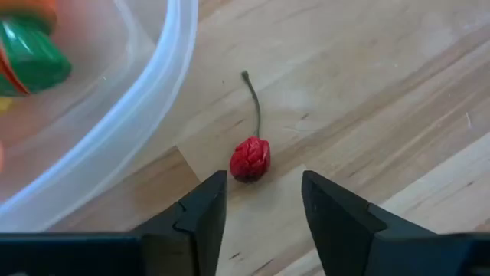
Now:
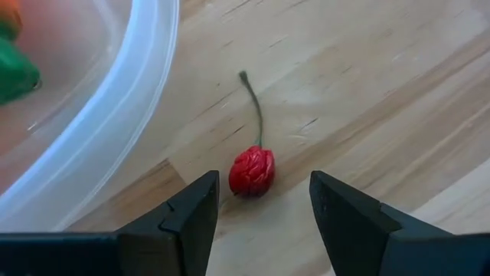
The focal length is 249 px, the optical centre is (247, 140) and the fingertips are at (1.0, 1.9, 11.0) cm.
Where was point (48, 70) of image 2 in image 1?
[76, 64]
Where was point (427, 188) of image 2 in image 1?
[401, 178]
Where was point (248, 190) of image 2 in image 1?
[247, 174]
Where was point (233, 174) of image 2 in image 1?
[234, 161]
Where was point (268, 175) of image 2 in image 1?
[264, 161]
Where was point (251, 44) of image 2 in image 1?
[253, 48]
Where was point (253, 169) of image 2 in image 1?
[252, 155]
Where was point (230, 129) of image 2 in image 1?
[232, 121]
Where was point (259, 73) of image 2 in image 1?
[259, 72]
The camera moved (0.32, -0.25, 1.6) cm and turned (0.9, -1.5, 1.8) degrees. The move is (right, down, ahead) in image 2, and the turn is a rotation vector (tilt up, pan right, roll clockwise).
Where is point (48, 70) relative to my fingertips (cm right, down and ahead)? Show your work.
In image 1: (76, 64)
Lens distortion: small
With the camera's turn undone = (76, 64) rotated by (-0.9, 1.5, -1.8) degrees = (84, 75)
Parallax in x = 84 − 48 = 36 px
Pixels from centre = 84 − 247 = -163 px
Depth = (focal length × move right − pixels from centre × move ahead) ÷ parallax = (249 × 0.32 − (-163) × 1.6) ÷ 36 = (79.68 − (-260.8)) ÷ 36 = 340.48 ÷ 36 = 9.5 cm
Right of the camera = (x − centre x) × depth ÷ focal length = (48 − 247) × 9.5 ÷ 249 = -7.6 cm
Down from the camera = (y − centre y) × depth ÷ focal length = (70 − 140) × 9.5 ÷ 249 = -2.7 cm
From the fingertips = (right, down, depth) − fingertips = (-7.6, -2.7, 9.5) − (1.0, 1.9, 11.0) = (-8.6, -4.6, -1.5) cm
If I closed now, would that point be between the fingertips? no
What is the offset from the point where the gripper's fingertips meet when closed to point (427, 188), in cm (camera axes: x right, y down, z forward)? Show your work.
In image 1: (401, 178)
Lens distortion: small, but the parallax is too slight for a reliable depth
Depth by eye ≈ 12.2 cm
Right of the camera ≈ 9.0 cm
Down from the camera ≈ 2.4 cm
From the fingertips = (right, down, depth) − fingertips = (9.0, 2.4, 12.2) − (1.0, 1.9, 11.0) = (8.0, 0.5, 1.2) cm
If I closed now, would that point be between the fingertips? no
